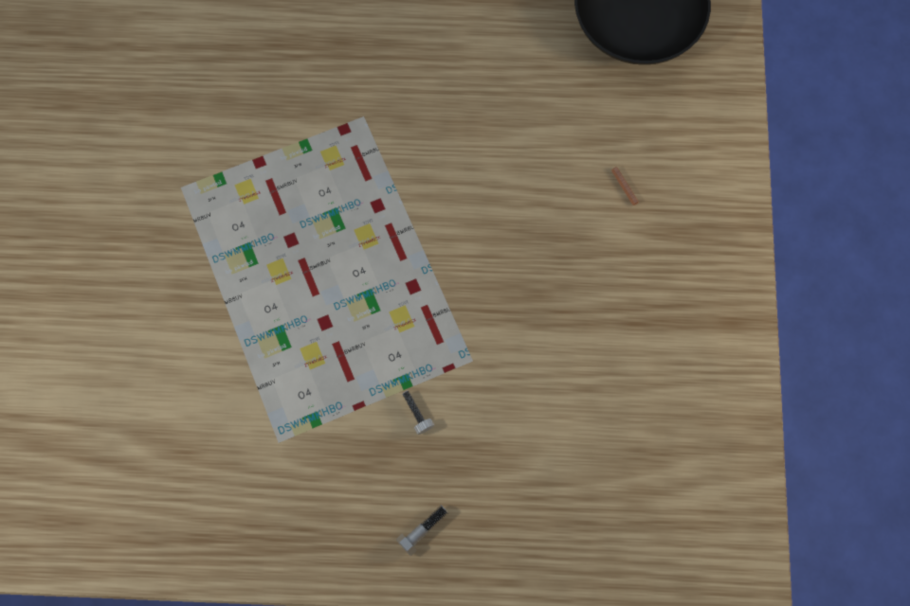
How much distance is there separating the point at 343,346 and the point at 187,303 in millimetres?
169

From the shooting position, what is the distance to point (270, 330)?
104.9 centimetres

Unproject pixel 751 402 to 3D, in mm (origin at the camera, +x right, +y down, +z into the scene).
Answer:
(296, 100, 1026)

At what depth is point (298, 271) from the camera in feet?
3.502

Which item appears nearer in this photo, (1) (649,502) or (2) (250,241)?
(1) (649,502)

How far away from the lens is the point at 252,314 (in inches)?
41.51

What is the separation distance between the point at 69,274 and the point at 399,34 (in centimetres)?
43.9

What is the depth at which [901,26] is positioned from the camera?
204.0 centimetres

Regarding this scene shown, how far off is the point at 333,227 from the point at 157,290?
192mm

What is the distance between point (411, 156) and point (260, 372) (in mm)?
281

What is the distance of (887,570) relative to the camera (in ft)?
5.730

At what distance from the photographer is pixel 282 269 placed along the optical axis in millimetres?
1068

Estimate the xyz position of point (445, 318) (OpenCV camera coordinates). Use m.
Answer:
(-0.009, 0.016, 1.052)

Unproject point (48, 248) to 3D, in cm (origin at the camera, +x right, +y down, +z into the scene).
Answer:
(-42.5, -5.7, 107.6)

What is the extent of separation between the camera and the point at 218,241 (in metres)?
1.077

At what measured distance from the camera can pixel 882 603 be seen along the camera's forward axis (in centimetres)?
173.1

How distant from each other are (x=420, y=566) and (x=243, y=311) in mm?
314

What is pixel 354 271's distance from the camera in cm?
106.7

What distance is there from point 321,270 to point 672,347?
1.208ft
